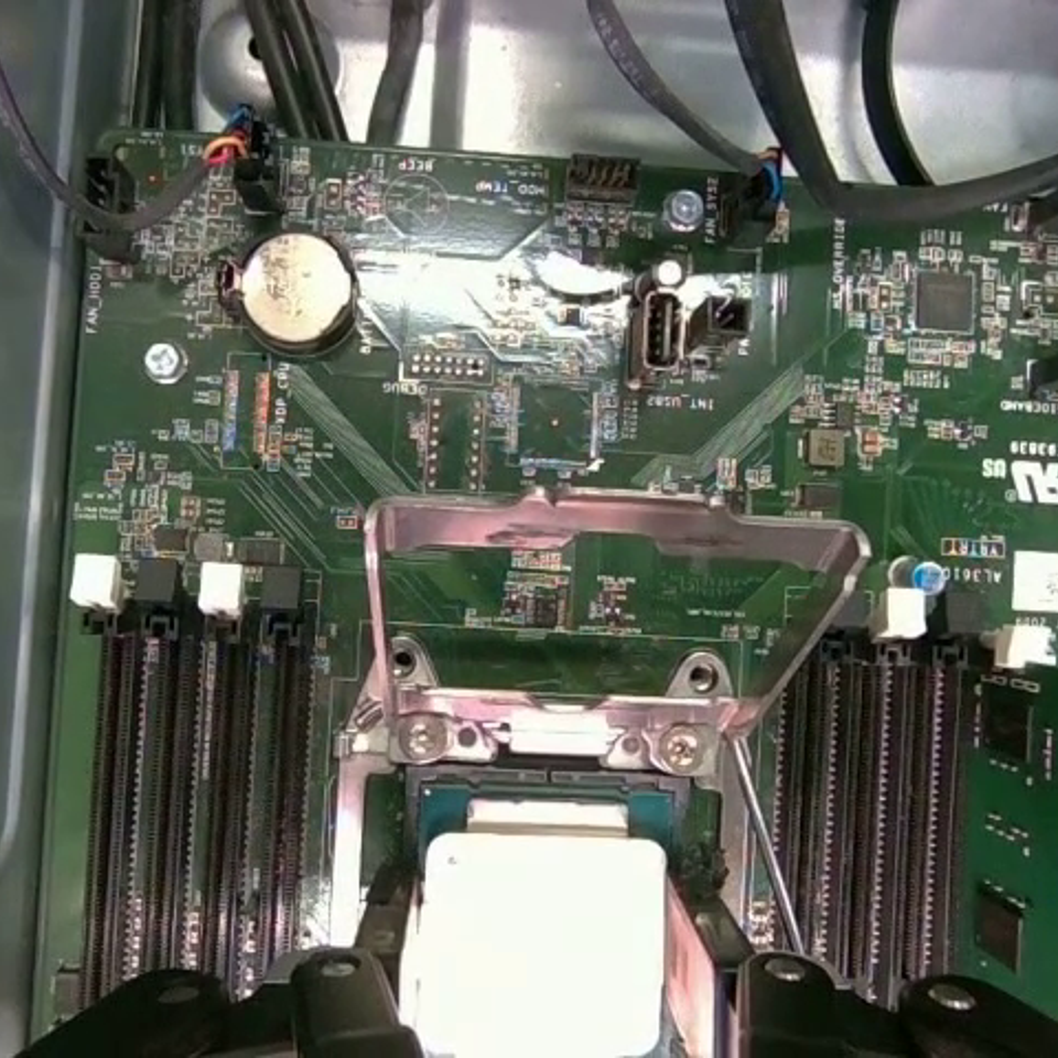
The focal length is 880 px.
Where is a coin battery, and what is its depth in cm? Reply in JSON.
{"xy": [285, 292], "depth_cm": 15.7}
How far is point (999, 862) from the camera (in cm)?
14.9
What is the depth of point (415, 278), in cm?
16.4
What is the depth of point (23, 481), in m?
0.150
